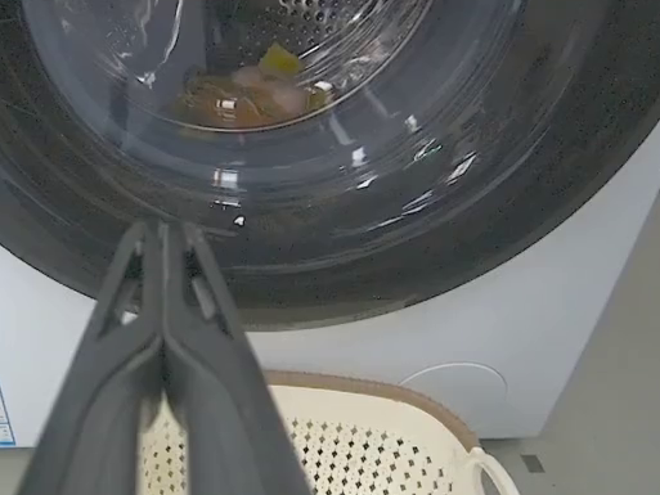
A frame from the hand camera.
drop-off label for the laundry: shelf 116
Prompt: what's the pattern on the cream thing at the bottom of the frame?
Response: rows of small holes

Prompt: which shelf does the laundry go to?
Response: shelf 116

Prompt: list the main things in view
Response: front-load washer, clothes inside, cream basket, grey gripper

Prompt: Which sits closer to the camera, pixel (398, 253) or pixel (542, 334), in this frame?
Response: pixel (398, 253)

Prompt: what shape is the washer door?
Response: The washer door is round.

